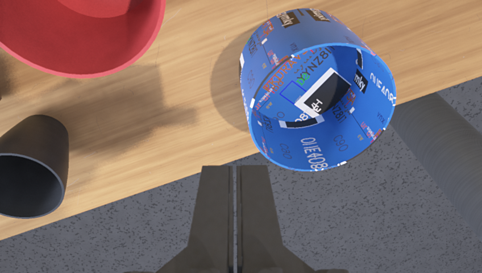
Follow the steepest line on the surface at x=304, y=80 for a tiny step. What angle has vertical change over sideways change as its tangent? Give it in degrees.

~0 deg

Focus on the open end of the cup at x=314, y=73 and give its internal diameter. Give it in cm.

~7.3 centimetres

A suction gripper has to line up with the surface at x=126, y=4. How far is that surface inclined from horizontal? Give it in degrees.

~0 deg

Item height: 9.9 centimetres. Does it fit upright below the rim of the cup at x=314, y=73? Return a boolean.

false

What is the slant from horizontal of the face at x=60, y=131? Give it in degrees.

~77 deg

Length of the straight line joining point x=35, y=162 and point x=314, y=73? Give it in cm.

~18.1 centimetres

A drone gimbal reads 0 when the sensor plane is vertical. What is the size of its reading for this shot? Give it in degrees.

~54 deg

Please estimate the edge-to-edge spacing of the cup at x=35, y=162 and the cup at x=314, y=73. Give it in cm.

~10.2 centimetres

